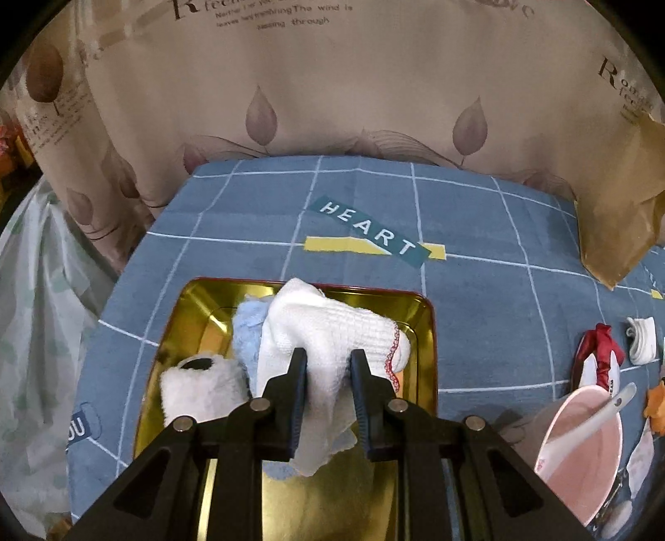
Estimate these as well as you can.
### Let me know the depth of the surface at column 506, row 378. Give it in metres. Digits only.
0.157

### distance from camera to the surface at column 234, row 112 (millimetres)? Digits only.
279

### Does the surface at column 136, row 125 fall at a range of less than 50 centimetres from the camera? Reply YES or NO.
YES

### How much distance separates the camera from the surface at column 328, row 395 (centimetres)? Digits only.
9.7

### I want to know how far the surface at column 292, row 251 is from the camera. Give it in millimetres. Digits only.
239

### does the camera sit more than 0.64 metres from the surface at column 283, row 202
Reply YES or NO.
NO

